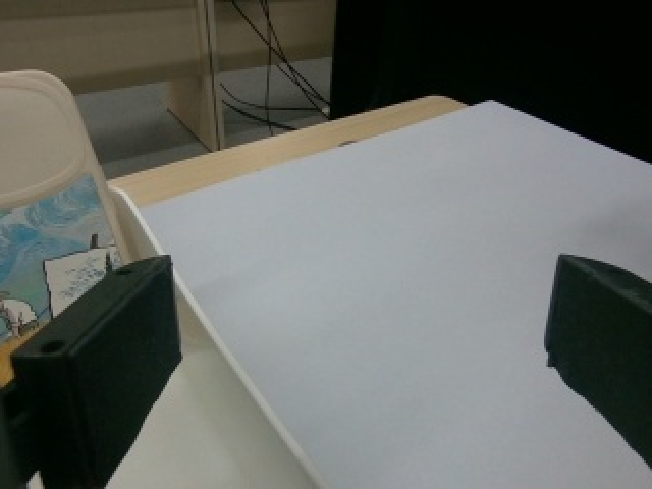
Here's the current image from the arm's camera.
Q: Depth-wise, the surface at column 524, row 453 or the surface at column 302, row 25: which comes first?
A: The surface at column 524, row 453 is in front.
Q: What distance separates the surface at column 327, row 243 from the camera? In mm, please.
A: Roughly 373 millimetres from the viewpoint.
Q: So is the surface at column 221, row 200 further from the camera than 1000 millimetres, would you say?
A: no
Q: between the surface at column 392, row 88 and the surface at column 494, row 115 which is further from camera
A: The surface at column 392, row 88 is further.
